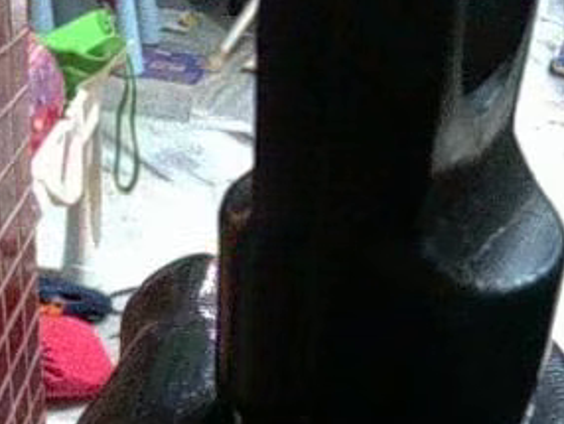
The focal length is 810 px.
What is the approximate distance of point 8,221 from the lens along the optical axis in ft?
2.36

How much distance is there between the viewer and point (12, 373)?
78.1cm

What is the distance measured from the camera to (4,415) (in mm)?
764

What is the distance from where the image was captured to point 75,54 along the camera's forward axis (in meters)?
1.14

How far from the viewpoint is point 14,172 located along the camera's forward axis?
72.6 centimetres

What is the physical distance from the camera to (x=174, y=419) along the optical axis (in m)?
0.06

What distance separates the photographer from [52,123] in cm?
101.0

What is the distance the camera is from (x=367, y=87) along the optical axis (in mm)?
57

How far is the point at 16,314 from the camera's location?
76.9cm
